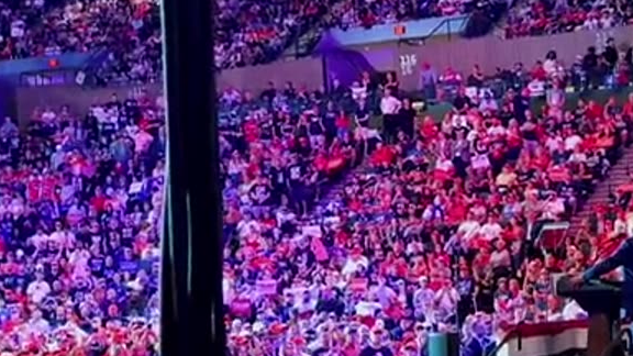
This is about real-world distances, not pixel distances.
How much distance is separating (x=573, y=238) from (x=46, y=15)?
69.9 ft

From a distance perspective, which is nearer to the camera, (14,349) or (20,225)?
(14,349)

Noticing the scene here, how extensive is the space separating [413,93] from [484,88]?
2.96 meters

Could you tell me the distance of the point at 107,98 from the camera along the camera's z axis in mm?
33449

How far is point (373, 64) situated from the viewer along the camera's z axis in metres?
30.3

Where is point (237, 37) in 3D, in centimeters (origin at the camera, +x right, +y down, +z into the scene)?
(-173, -310, 3303)

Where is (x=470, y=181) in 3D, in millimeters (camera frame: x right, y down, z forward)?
(2375, 63, 22799)

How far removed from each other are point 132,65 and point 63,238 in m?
8.79

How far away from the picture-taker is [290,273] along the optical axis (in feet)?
72.6

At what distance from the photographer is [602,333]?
925 cm

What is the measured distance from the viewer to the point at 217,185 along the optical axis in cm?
189

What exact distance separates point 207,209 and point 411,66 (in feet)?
91.6

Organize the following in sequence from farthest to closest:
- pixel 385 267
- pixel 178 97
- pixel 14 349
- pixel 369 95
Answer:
pixel 369 95 → pixel 385 267 → pixel 14 349 → pixel 178 97

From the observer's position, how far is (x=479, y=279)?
1941 cm

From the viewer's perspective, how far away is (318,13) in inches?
1306

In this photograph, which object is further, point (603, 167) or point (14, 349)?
point (603, 167)

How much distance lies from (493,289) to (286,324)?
2.72 meters

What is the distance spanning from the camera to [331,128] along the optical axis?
26.9m

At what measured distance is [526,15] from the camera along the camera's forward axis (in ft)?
93.5

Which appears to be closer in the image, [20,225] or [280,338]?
[280,338]

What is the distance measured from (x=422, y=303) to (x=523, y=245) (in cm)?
197

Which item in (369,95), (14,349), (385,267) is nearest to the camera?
(14,349)

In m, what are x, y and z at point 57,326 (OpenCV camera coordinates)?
(-3.55, 2.05, 21.05)
